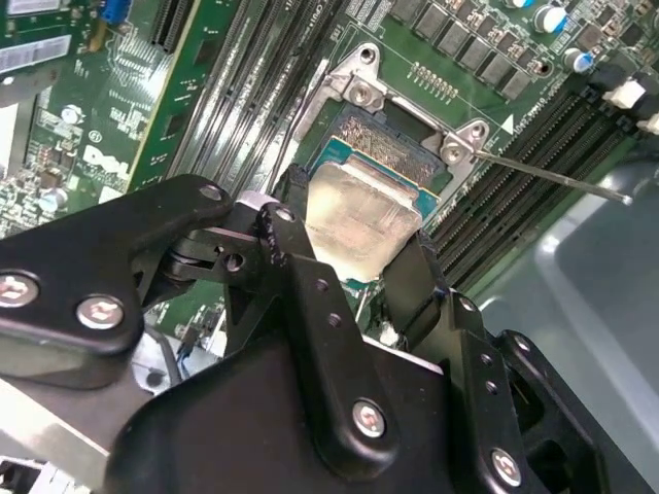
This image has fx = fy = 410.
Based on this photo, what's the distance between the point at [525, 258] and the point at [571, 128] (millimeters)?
66

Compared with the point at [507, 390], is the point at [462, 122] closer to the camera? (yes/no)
No.

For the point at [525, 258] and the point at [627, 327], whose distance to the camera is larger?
point at [525, 258]

